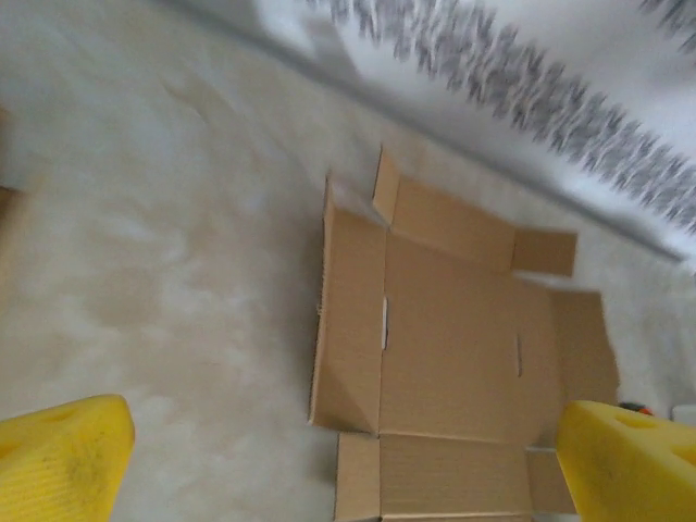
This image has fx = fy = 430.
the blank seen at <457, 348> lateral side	Right.
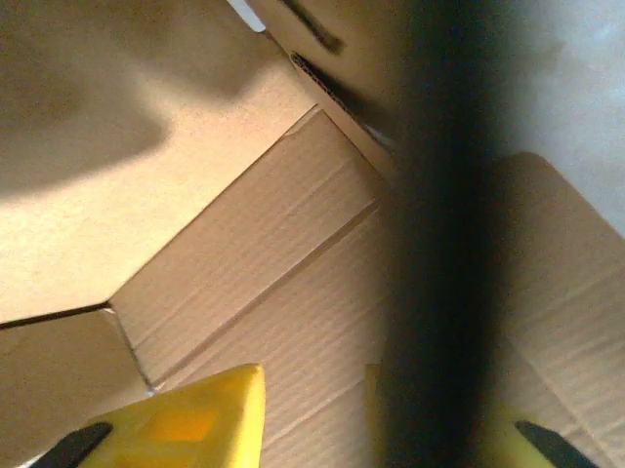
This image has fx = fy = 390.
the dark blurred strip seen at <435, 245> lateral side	Right.
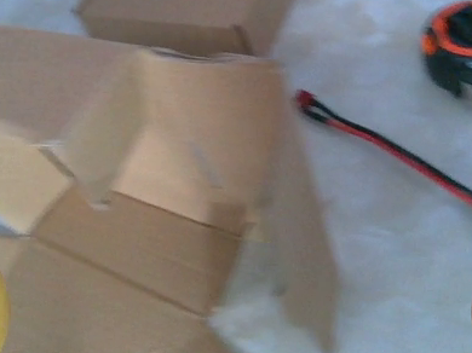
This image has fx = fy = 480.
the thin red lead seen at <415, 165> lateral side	Right.
